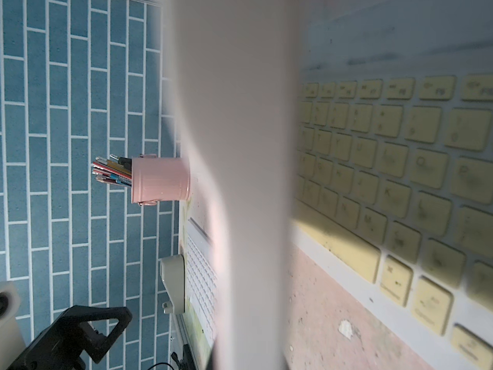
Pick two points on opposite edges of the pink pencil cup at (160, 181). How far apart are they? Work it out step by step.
Actual size ≈ 8.2 cm
Opposite edges: (160, 158), (160, 200)
Apparent size = 200 - 158 = 42 px
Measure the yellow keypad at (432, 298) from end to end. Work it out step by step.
Actual size ≈ 1.8 cm
Opposite edges: (425, 325), (437, 284)
Apparent size = √((437 - 425)² + (325 - 284)²) = 43 px
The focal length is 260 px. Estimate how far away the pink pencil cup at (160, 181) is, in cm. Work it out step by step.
Depth = focal length × actual size / apparent size = 260 × 8.2 / 42 = 50.8 cm
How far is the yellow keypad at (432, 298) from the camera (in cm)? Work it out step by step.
Depth = focal length × actual size / apparent size = 260 × 1.8 / 43 = 10.9 cm
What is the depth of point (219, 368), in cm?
6.4
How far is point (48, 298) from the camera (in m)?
0.627
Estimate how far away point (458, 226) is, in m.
0.102
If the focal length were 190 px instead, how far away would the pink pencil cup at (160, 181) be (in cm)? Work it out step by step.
Depth = focal length × actual size / apparent size = 190 × 8.2 / 42 = 37.1 cm
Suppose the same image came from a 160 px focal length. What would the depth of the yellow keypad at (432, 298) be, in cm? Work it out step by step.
Depth = focal length × actual size / apparent size = 160 × 1.8 / 43 = 6.7 cm
